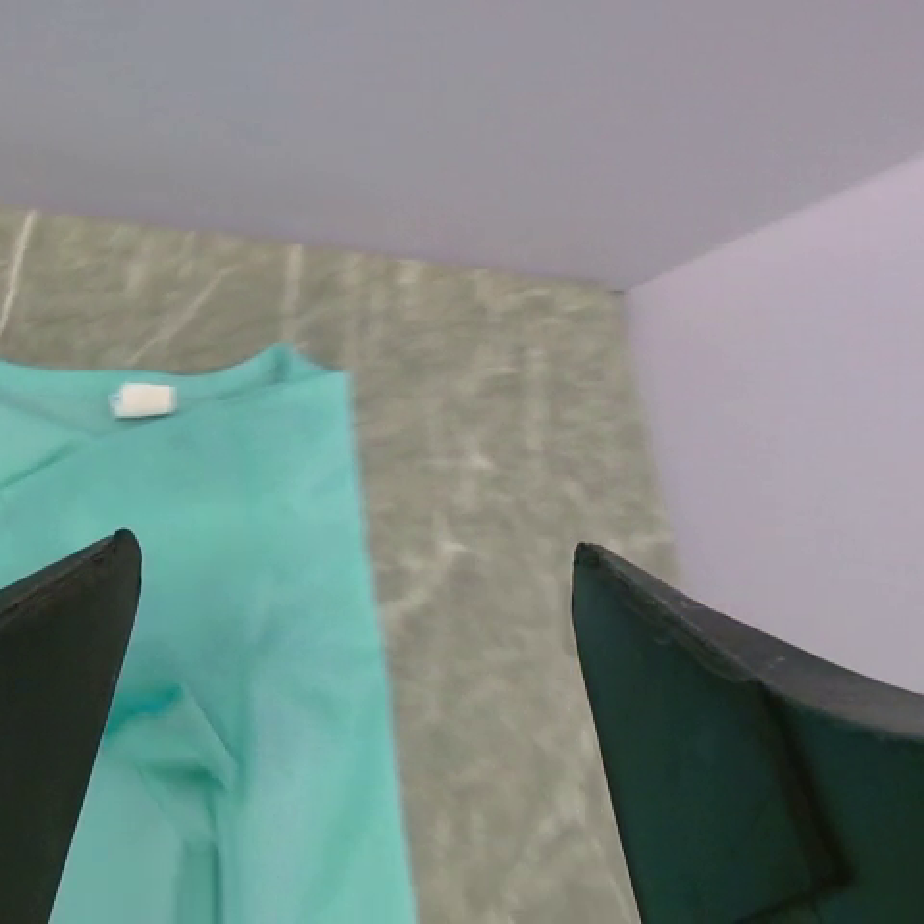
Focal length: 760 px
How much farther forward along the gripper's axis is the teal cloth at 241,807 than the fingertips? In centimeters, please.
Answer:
2.0
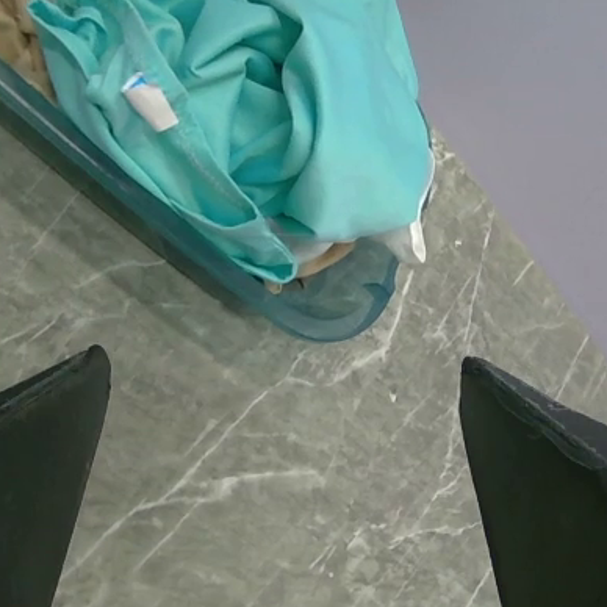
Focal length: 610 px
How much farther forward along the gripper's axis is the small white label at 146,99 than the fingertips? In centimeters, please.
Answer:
16.8
